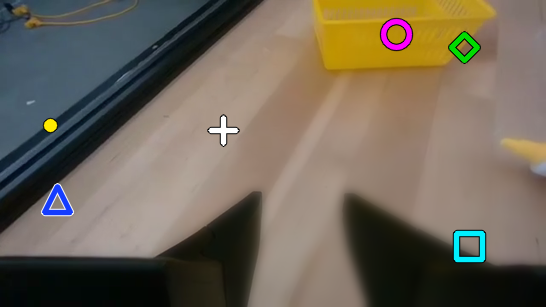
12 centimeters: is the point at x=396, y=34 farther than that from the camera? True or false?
true
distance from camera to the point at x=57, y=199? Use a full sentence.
The z-distance from the camera to the point at x=57, y=199 is 19.6 centimeters.
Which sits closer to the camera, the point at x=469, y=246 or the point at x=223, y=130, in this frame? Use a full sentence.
Between the point at x=469, y=246 and the point at x=223, y=130, the lens is nearest to the point at x=469, y=246.
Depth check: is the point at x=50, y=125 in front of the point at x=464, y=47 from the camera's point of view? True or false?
false
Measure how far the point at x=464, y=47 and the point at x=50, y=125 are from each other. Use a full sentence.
The distance of the point at x=464, y=47 from the point at x=50, y=125 is about 172.1 centimeters.
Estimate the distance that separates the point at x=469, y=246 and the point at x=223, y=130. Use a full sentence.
The actual distance between the point at x=469, y=246 and the point at x=223, y=130 is close to 19.3 centimeters.
